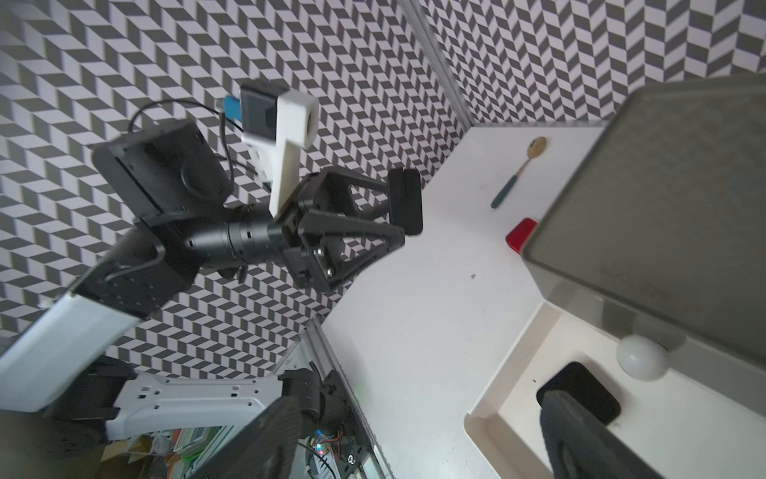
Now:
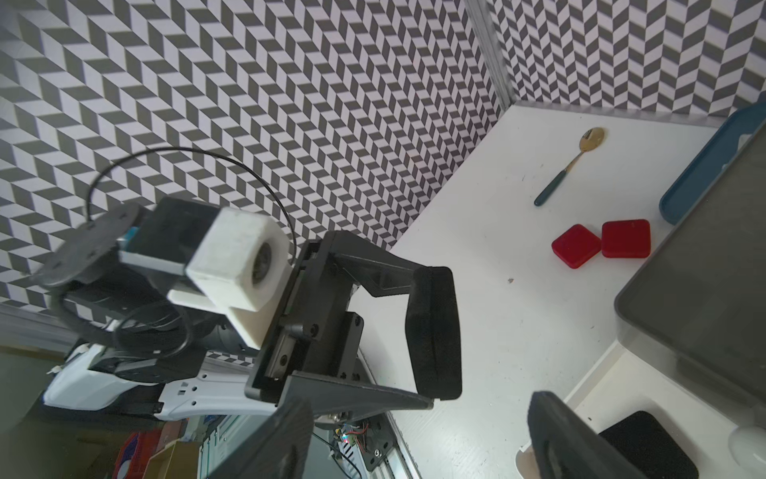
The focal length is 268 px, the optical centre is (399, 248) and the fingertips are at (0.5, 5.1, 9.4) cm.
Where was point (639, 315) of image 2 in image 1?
[544, 259]
